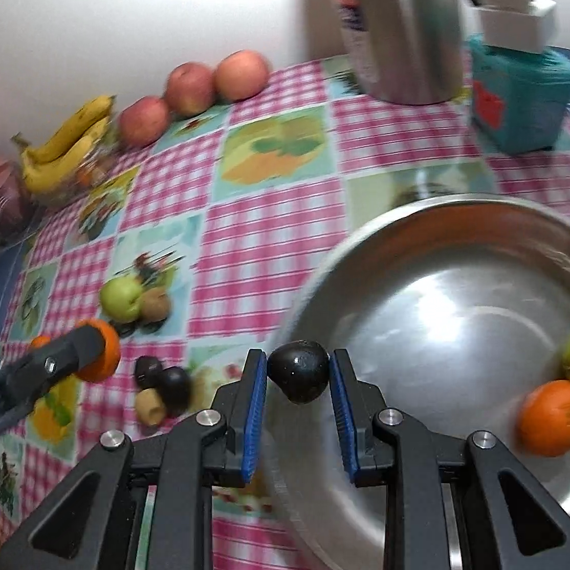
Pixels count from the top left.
Judging by the image, how wide do you think the dark plum at (298, 370) is? Roughly is fine. Tell me briefly. Around 1 in across.
The small brown fruit at (150, 406) is how far from the camera? Roughly is fine. Tell me briefly. About 7 in.
Which lies at the greater depth: the dark plum at (298, 370) or the steel bowl at (449, 254)? Answer in a sentence. The more distant is the steel bowl.
